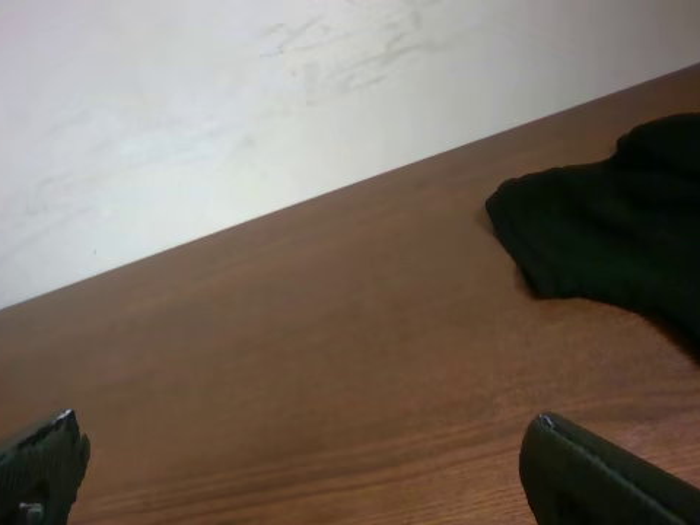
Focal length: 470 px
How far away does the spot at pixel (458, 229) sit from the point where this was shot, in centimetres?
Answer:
45.6
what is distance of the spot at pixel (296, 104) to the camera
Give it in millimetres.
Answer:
566
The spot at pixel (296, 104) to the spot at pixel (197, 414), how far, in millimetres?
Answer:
378
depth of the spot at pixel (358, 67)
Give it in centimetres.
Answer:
55.5
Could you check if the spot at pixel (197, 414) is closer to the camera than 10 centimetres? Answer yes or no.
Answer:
No
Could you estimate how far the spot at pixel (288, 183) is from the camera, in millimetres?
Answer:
615
